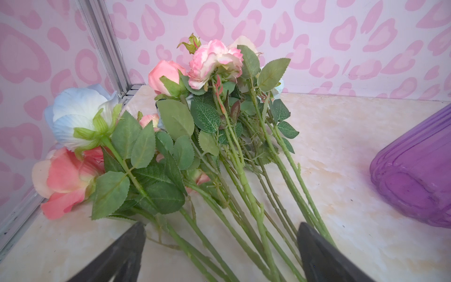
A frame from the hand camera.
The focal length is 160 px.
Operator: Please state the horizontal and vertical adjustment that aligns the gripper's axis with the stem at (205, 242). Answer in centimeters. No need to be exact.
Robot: left by 2cm and down by 7cm
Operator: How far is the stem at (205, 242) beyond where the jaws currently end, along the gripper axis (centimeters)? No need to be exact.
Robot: 4cm
